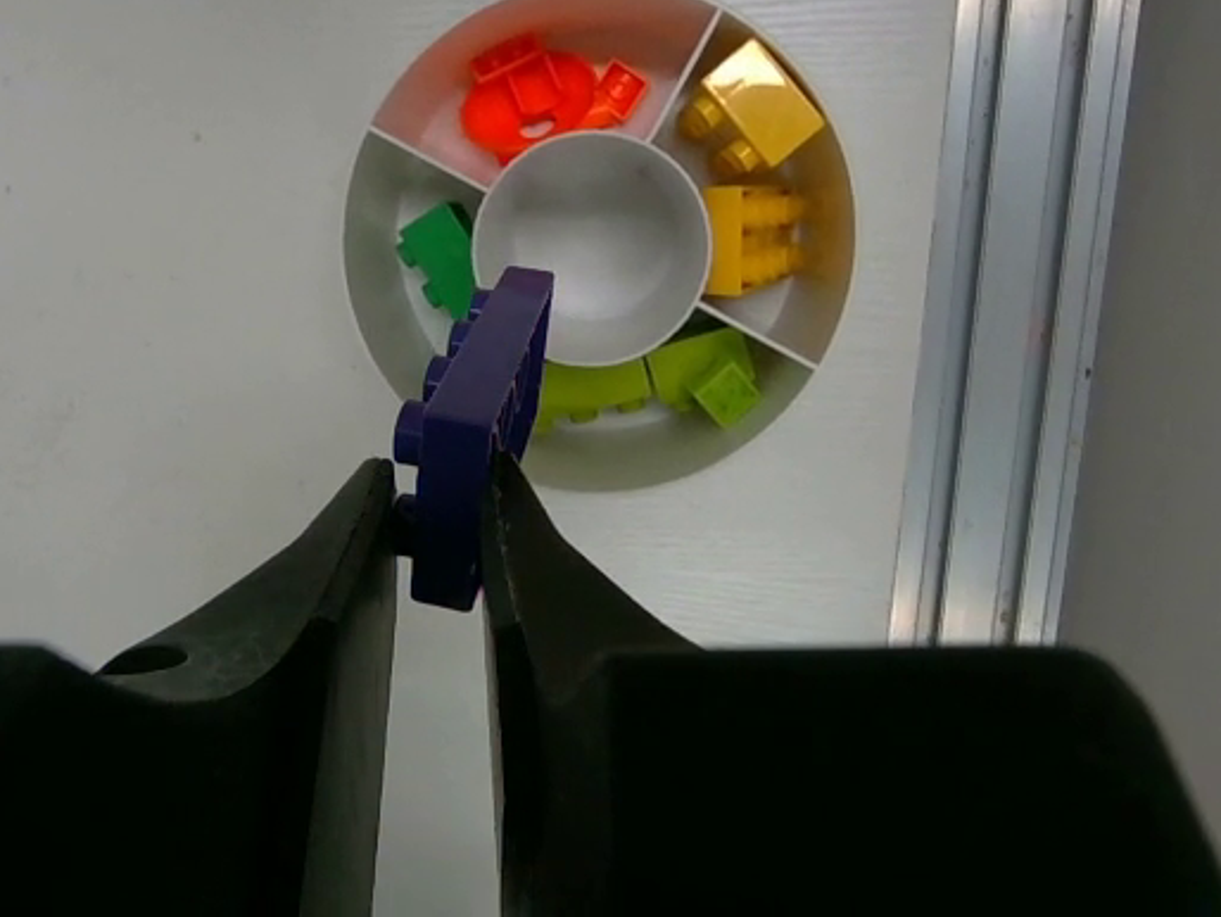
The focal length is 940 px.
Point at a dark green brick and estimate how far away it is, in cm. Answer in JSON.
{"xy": [435, 248], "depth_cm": 30.9}
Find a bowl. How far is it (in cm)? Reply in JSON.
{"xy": [642, 471], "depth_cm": 28.8}
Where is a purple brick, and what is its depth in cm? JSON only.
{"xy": [476, 400], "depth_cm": 13.7}
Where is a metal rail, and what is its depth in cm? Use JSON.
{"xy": [1034, 205], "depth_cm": 35.7}
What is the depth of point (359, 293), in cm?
28.6
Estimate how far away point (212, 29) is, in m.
0.367
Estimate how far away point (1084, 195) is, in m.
0.353
